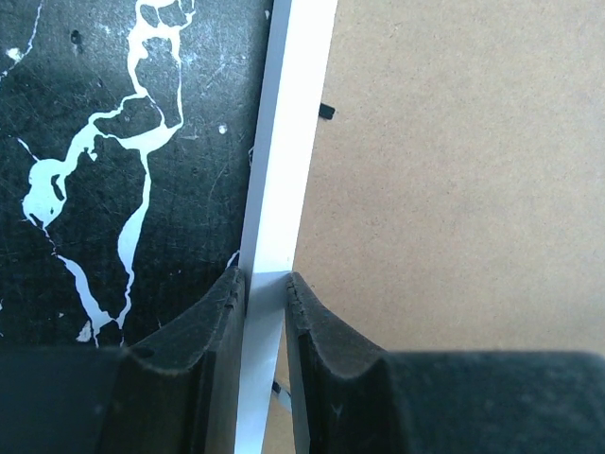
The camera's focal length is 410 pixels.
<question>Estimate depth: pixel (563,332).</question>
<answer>around 244mm</answer>
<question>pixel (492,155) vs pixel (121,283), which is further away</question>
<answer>pixel (492,155)</answer>
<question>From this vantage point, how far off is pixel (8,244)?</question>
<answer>around 115mm</answer>
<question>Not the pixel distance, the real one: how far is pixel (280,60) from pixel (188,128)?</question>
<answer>around 36mm</answer>
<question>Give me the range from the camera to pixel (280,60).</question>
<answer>around 129mm</answer>
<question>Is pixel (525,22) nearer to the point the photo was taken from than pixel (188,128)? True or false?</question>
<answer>false</answer>
